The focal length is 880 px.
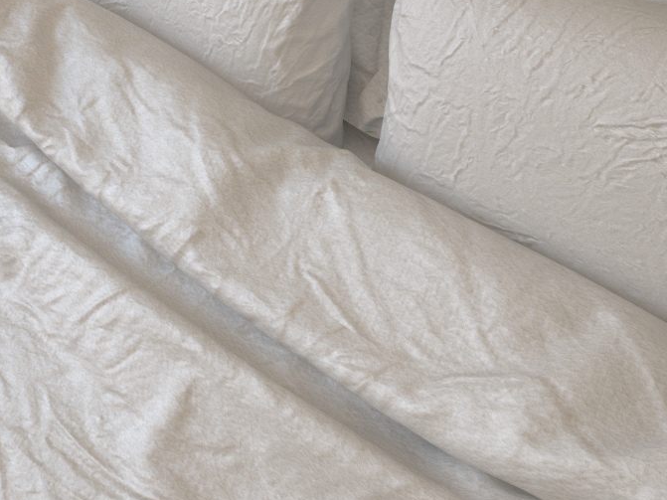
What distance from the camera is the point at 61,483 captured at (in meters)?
0.85

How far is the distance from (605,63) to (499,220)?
186 mm

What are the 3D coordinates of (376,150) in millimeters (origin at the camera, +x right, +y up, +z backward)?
(47, 110, -966)

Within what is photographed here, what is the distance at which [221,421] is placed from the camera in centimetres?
82

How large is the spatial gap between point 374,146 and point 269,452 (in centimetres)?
42

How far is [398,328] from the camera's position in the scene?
79 centimetres

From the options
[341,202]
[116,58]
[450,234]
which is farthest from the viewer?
[116,58]

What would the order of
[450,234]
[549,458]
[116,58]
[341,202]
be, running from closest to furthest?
[549,458] → [450,234] → [341,202] → [116,58]

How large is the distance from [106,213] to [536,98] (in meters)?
0.53

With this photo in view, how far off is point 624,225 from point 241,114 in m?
0.43

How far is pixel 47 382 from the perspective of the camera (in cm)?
92

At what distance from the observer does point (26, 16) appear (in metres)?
1.08

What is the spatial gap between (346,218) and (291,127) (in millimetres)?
162

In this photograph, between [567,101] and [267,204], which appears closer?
[567,101]

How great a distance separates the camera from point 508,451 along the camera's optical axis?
2.21 feet

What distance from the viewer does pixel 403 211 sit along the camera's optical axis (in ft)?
2.72

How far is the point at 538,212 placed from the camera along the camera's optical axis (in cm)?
79

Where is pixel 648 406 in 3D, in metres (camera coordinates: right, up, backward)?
(0.24, -0.12, -0.66)

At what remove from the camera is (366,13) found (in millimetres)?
1010

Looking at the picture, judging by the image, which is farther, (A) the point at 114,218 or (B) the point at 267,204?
(A) the point at 114,218

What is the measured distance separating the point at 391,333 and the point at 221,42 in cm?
43

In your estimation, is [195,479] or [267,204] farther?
[267,204]

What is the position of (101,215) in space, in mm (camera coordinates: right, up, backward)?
(-270, 41, -1027)
